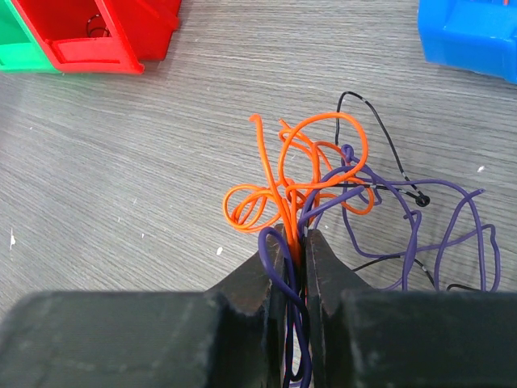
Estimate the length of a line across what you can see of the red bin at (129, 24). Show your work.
True size: about 12.3 cm
Edges: (35, 36), (170, 36)
Size in pixels = 170 - 35 = 135 px
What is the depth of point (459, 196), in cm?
18.5
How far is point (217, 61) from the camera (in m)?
0.283
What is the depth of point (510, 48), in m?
0.142
